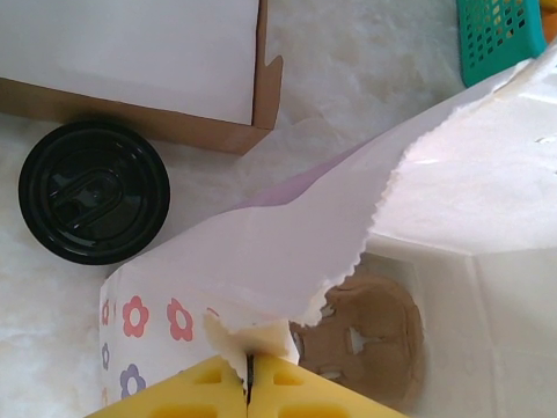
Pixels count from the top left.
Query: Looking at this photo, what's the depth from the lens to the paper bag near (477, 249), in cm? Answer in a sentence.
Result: The camera sees the paper bag near (477, 249) at a depth of 27.6 centimeters.
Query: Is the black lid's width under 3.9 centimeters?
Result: no
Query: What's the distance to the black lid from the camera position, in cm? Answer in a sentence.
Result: The distance between the lens and the black lid is 29.4 centimeters.
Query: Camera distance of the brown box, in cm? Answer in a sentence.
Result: Relative to the camera, the brown box sits at a depth of 28.3 centimeters.
